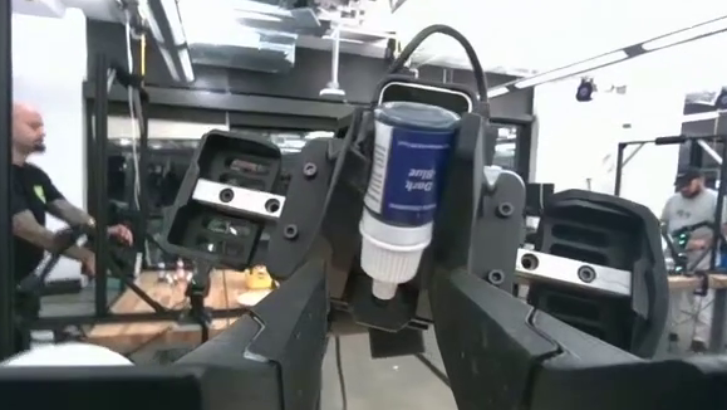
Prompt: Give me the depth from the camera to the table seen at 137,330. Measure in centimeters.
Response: Approx. 149.1 cm

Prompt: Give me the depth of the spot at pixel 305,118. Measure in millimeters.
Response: Approx. 4945 mm

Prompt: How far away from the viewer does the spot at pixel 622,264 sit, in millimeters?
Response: Approx. 157 mm

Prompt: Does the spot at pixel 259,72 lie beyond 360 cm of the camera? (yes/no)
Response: Yes

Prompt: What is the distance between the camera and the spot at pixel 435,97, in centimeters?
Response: Approx. 18.5 cm

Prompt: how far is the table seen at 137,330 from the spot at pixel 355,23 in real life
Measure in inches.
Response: Approx. 138.5 in

